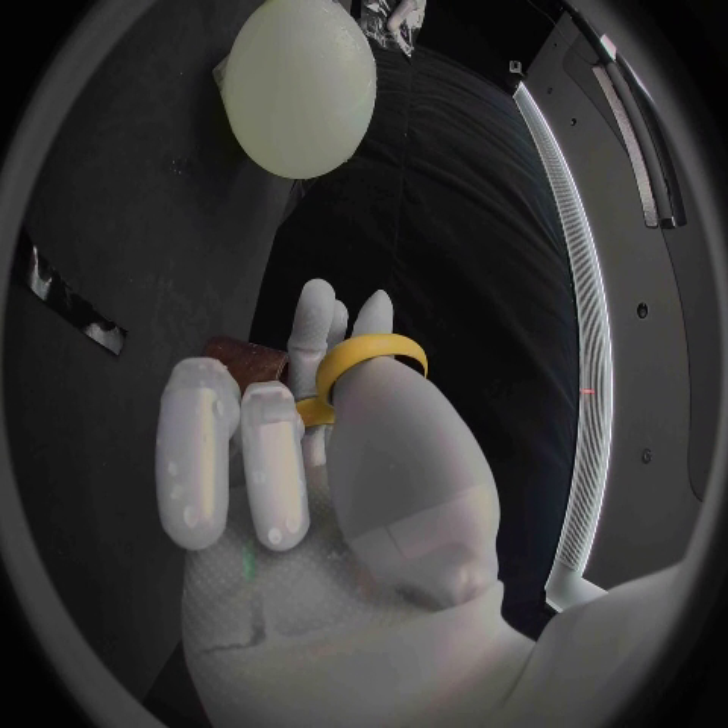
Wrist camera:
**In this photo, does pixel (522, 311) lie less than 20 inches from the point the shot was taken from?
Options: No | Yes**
No

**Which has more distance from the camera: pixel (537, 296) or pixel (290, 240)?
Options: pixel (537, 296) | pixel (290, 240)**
pixel (537, 296)

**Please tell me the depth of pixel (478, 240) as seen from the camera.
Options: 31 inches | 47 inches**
31 inches

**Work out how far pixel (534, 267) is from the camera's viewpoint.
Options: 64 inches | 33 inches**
33 inches

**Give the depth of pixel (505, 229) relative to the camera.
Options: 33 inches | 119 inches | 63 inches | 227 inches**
33 inches

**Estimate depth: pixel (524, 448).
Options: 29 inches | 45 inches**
29 inches

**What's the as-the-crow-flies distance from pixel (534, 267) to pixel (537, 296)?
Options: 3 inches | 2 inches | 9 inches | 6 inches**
6 inches

